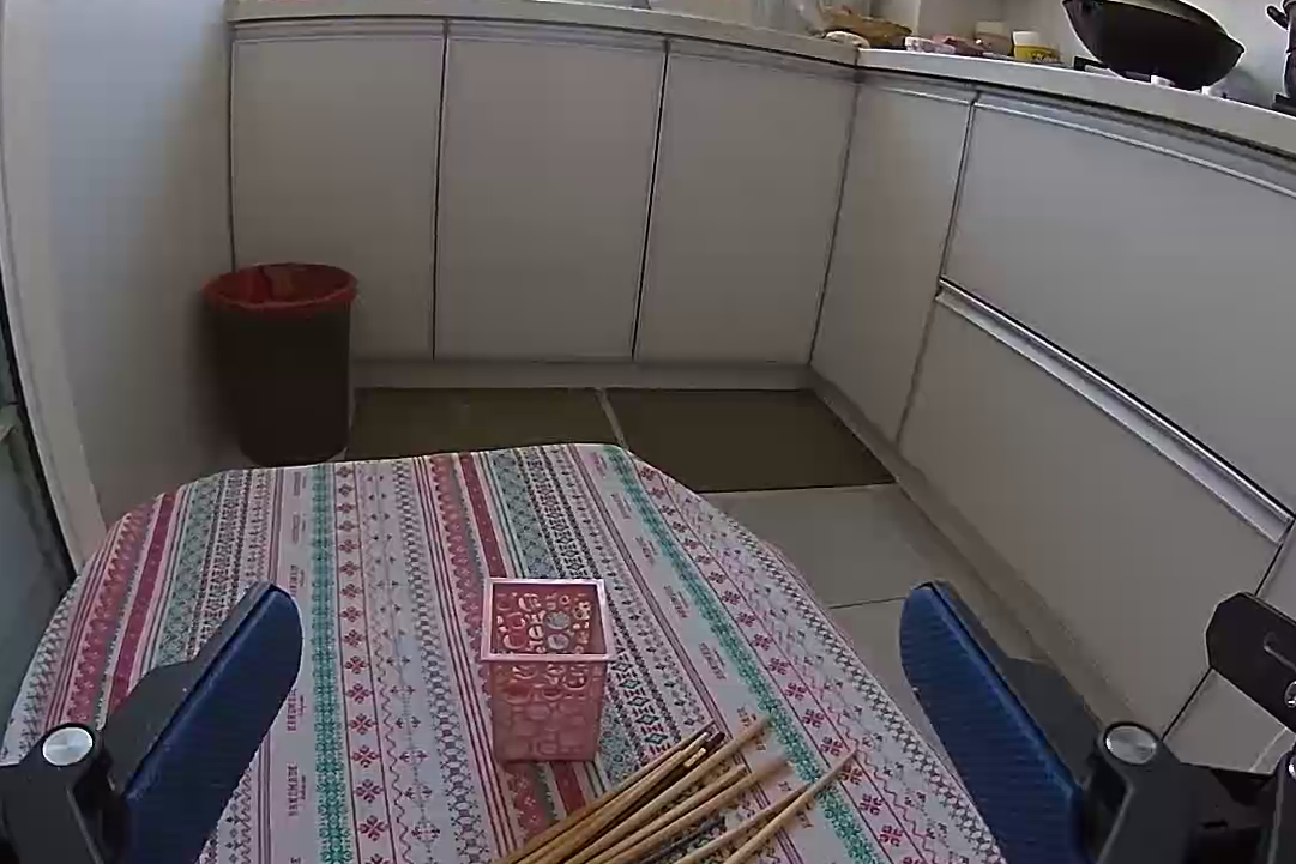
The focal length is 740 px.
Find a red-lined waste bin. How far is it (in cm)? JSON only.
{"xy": [275, 319], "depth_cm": 106.7}
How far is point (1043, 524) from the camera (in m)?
0.891
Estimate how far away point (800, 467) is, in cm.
136.7
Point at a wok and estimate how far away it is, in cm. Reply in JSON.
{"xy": [1146, 31], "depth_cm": 81.3}
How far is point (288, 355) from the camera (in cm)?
110.4
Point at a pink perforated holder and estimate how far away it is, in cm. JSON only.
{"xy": [547, 632], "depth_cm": 47.3}
